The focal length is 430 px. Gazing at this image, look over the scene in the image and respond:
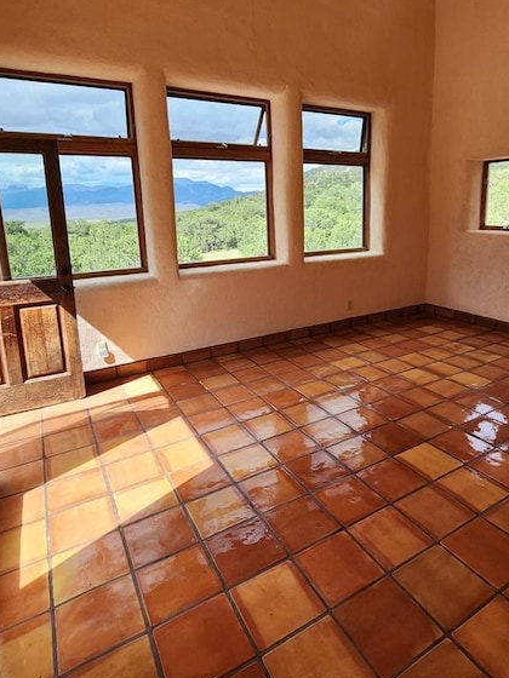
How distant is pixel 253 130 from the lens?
150 inches

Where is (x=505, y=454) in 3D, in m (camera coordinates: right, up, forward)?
(1.41, -0.63, 2.38)

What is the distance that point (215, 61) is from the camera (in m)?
3.34

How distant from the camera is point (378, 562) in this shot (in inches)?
71.1

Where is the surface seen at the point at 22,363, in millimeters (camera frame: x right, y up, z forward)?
(-1556, -132, 3156)

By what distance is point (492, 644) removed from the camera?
148 cm

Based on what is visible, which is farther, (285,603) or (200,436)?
(200,436)

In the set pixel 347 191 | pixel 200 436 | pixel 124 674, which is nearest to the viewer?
pixel 124 674

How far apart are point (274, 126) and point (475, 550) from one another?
357 centimetres

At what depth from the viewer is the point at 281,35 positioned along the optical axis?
138 inches

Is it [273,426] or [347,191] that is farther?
[347,191]

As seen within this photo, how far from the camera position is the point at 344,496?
2174 mm

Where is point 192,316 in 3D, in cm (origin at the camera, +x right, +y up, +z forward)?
(-53, 23, 388)

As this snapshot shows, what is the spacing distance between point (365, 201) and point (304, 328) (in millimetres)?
1612

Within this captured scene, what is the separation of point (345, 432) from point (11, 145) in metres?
2.76

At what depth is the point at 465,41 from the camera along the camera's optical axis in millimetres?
3931

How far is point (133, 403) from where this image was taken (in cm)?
330

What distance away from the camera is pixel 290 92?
3689mm

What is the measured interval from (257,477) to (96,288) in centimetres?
197

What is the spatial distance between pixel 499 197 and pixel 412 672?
4253 millimetres

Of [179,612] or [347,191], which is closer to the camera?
[179,612]

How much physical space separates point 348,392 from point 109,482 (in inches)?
66.3

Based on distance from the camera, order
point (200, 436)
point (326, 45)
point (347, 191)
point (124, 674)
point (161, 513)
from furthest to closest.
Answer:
point (347, 191)
point (326, 45)
point (200, 436)
point (161, 513)
point (124, 674)
